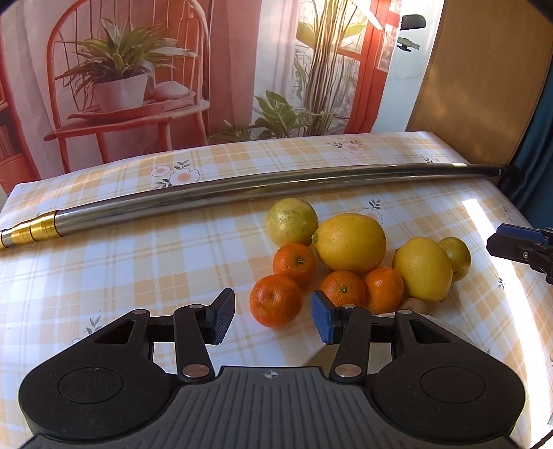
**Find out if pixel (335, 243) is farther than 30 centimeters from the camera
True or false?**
False

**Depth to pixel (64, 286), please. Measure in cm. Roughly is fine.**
18 centimeters

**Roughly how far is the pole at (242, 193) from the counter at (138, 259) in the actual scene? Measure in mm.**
123 millimeters

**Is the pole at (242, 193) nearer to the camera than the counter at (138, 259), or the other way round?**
The counter

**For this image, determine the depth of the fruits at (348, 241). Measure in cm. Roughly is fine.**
20 centimeters

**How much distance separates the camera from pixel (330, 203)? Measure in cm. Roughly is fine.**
29 centimeters

